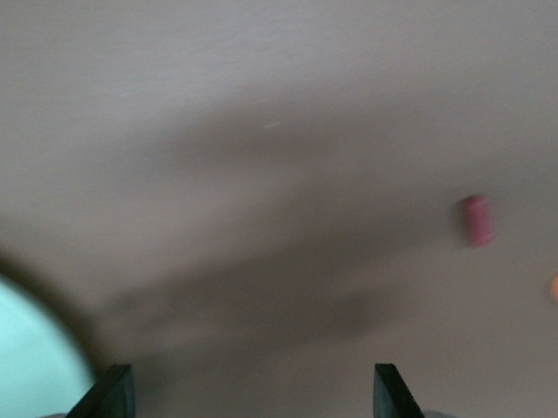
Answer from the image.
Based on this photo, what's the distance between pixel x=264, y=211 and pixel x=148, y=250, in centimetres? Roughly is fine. 6 centimetres.
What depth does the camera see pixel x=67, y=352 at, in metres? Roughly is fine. 0.20 metres.
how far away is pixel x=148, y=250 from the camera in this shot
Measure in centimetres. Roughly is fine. 21 centimetres.
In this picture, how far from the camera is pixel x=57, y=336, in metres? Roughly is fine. 0.20 metres.
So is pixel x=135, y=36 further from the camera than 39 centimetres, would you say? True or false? False.
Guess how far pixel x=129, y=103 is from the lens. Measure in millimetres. 195 millimetres.
